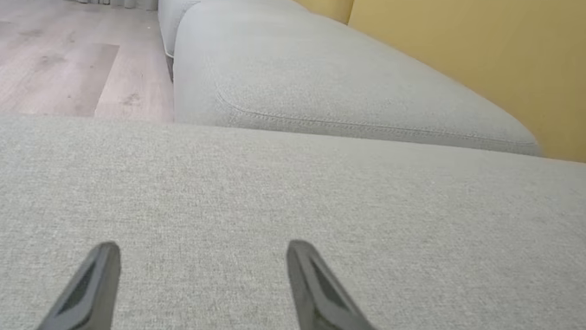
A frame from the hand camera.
Out of the spot at (198, 324) and the spot at (453, 231), the one further from the camera is the spot at (453, 231).
The camera sees the spot at (325, 169) at a depth of 35.1 cm.
The camera's distance to the spot at (514, 67) comes out to 94.2 cm.
Comparing how far the spot at (87, 320) and the spot at (377, 147) are from the camera, the nearer is the spot at (87, 320).
